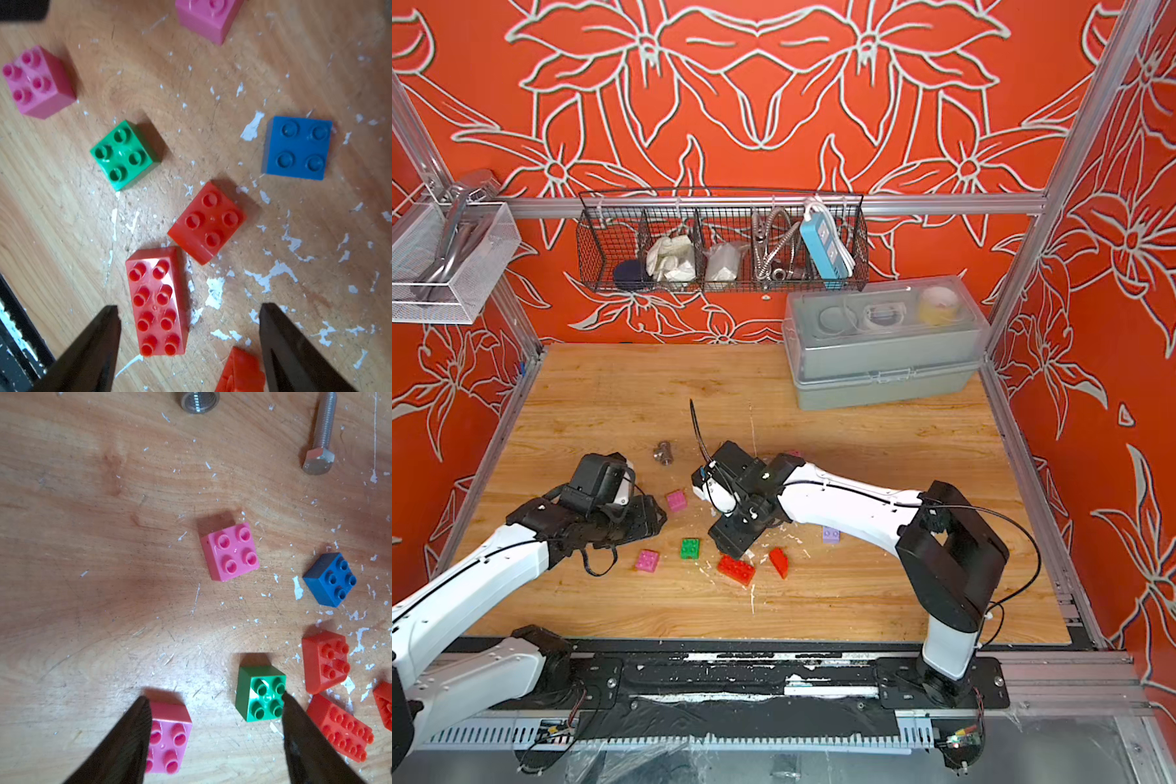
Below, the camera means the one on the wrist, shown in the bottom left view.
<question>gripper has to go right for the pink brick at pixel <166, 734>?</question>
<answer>No.</answer>
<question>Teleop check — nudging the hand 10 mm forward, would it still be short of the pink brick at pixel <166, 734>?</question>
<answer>Yes.</answer>
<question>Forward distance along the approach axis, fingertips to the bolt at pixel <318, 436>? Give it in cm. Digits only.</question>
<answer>15</answer>
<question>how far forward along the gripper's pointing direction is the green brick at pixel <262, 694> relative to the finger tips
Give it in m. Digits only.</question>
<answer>0.05</answer>
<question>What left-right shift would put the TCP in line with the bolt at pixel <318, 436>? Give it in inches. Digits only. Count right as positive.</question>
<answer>3</answer>
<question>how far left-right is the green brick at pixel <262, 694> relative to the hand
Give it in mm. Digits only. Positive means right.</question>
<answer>36</answer>
